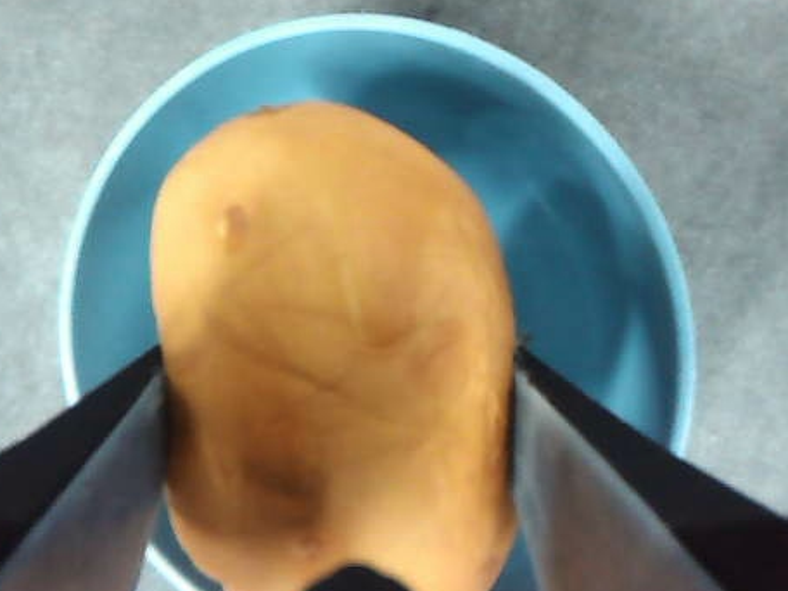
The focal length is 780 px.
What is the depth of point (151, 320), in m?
0.176
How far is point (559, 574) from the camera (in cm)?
10.4
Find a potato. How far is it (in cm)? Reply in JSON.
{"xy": [330, 292], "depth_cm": 10.0}
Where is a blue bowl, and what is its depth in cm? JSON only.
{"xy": [593, 260], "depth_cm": 16.8}
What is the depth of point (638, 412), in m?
0.141
